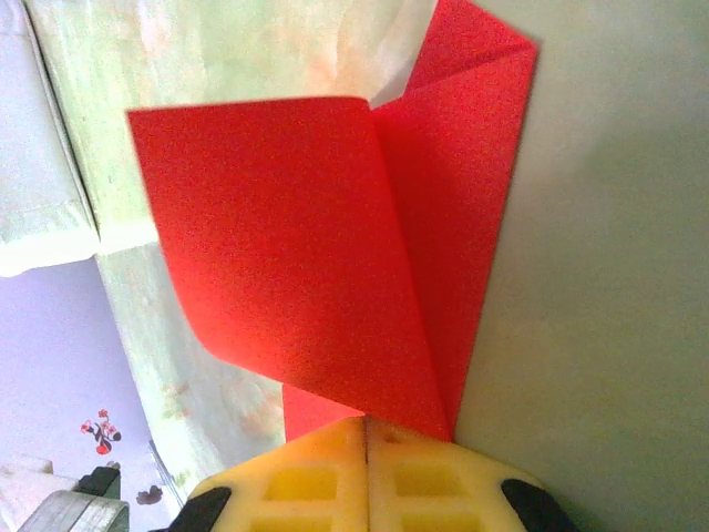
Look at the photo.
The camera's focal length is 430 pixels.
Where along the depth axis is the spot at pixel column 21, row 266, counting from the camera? about 42.2cm
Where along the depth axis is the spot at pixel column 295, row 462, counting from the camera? about 7.1cm
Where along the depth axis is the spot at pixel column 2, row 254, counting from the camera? about 39.5cm
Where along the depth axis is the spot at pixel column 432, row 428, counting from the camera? about 7.5cm
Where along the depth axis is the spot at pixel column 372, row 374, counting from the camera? about 7.2cm
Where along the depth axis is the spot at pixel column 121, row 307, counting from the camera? about 45.9cm
